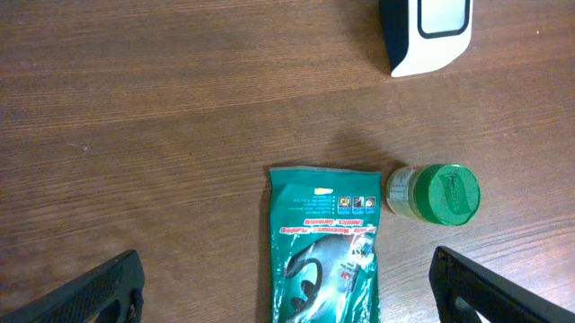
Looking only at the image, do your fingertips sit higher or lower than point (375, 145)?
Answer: Lower
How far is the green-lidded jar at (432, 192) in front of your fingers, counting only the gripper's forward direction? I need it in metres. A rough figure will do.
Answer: 0.18m
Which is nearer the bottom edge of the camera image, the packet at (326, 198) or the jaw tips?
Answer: The jaw tips
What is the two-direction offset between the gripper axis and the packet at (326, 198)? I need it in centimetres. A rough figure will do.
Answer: Right by 4cm; down by 12cm
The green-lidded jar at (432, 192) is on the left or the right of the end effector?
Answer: Right
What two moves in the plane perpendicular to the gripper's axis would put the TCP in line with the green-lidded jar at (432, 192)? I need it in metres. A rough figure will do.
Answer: Right by 0.15m; down by 0.09m
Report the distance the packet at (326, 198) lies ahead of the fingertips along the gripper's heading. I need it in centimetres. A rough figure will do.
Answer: 22cm
